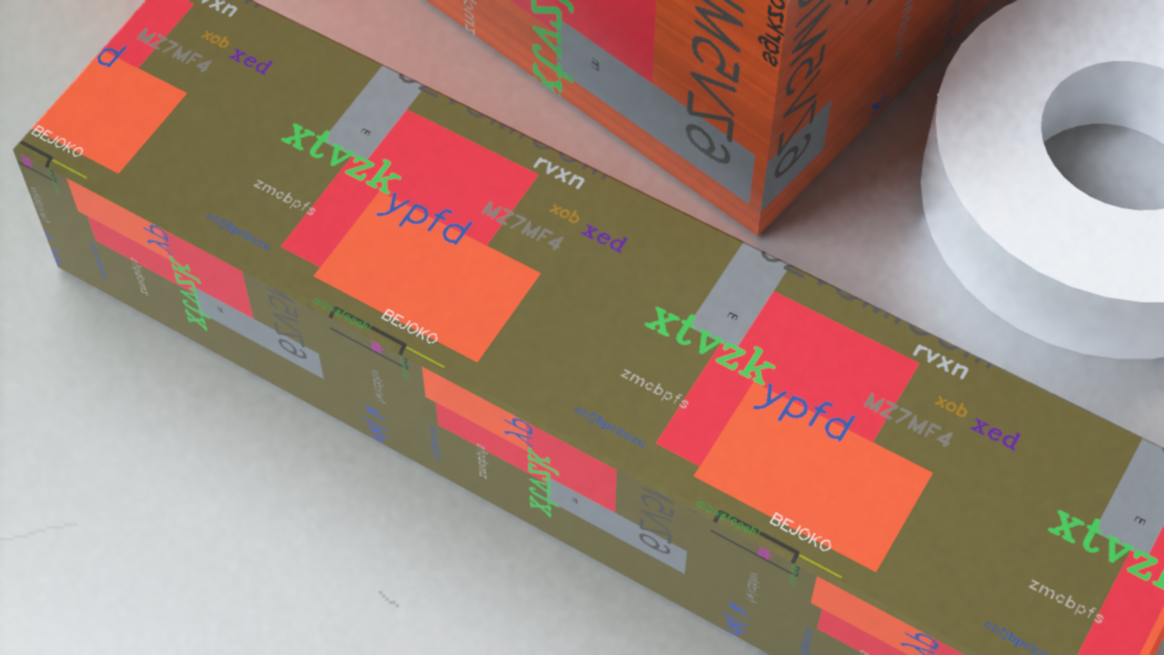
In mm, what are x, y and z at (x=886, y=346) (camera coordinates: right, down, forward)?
(47, 3, 338)

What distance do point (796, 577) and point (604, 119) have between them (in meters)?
0.112

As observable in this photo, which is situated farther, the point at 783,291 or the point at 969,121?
the point at 969,121

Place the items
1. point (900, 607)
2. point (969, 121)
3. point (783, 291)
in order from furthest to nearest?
1. point (969, 121)
2. point (783, 291)
3. point (900, 607)

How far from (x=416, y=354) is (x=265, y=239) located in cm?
3.2

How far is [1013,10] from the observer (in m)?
0.395

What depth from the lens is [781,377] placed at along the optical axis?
13.18 inches

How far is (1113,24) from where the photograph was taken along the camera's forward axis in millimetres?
393

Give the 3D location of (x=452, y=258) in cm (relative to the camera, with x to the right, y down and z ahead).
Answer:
(-2.0, -1.1, 34.5)

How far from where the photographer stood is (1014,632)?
31.3cm

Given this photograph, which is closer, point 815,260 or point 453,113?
point 453,113

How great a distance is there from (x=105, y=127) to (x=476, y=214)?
0.208 ft

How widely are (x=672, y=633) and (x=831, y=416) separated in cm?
4.8

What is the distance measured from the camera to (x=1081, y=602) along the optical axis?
0.316 m

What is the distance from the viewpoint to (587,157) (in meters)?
0.401

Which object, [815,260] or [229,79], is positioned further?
[815,260]

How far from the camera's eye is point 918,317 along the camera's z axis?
1.260 ft

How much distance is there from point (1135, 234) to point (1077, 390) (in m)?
0.029

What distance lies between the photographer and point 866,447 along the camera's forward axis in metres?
0.329

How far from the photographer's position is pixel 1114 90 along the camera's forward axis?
0.397 metres

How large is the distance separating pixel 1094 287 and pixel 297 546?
139 mm

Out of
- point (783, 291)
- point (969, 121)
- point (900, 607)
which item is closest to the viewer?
point (900, 607)

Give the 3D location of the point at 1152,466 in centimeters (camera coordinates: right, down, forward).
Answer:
(8.5, 2.1, 32.7)
